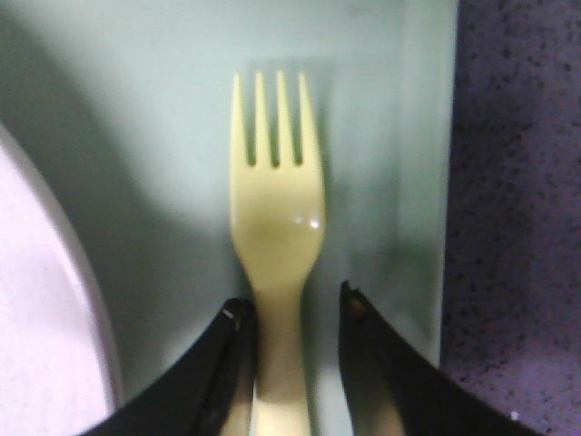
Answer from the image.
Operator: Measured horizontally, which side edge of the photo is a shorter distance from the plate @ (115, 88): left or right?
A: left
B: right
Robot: A: left
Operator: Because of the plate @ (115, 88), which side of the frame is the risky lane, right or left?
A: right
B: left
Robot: B: left
